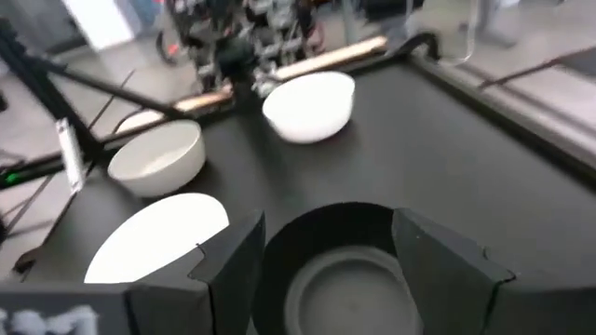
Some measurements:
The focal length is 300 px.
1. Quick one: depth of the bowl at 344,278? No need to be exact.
321 mm
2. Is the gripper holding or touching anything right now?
A round black dish sits between its open fingers, but it's not clear whether they are touching it.
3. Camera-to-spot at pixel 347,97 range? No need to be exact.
520 mm
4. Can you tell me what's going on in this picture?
A gripper with dark fingers is over a dark table holding several pale and black dishes, with a blurry, cluttered room behind.
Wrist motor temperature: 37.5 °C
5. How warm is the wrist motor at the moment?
The wrist motor is at 37.5 °C.
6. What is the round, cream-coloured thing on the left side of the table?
A bowl
